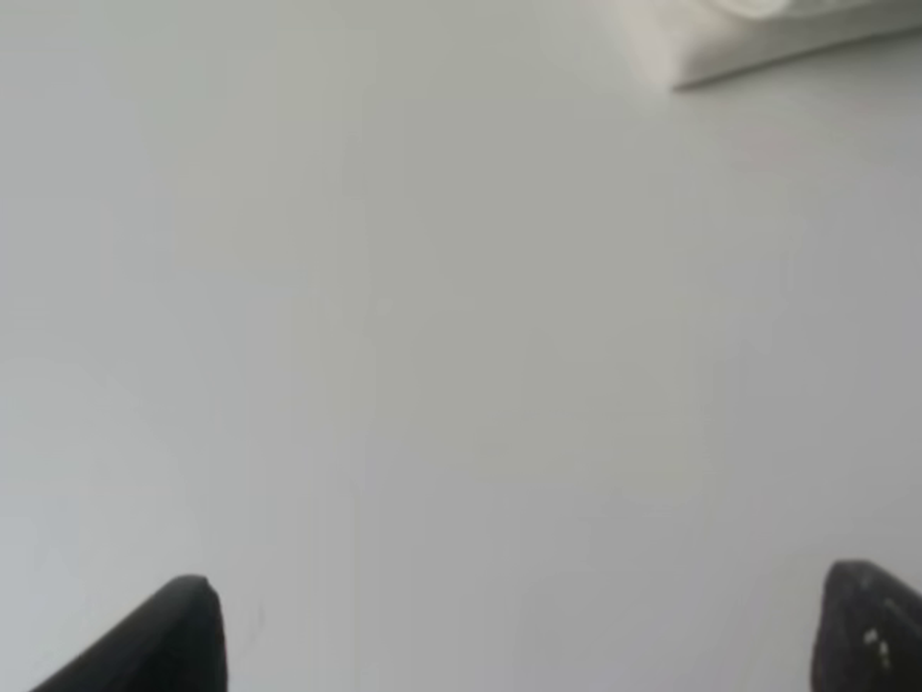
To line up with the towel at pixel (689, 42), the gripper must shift right.
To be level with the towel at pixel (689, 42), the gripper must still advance 33.1 cm.
